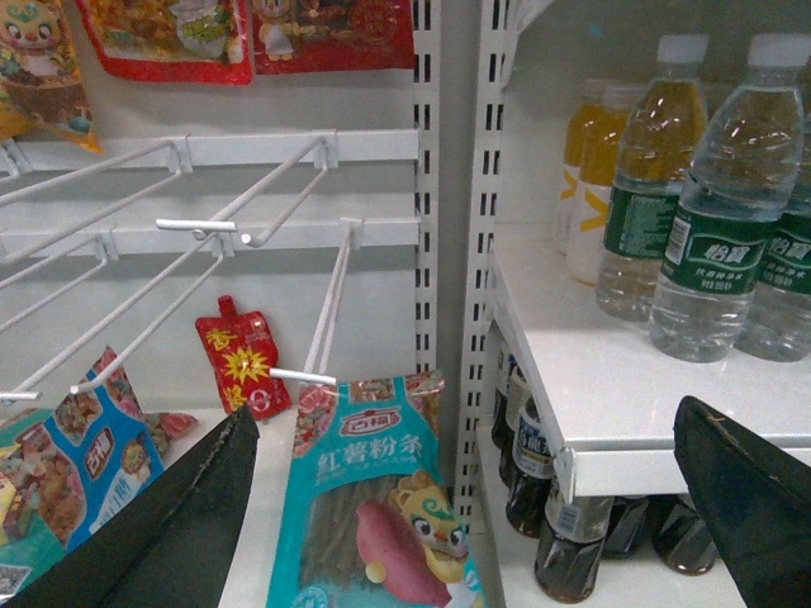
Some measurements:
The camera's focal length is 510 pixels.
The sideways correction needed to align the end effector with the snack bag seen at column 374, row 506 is 2.0 inches to the left.
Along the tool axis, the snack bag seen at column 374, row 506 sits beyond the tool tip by 10.4 inches.
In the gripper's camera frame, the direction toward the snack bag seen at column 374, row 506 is down.
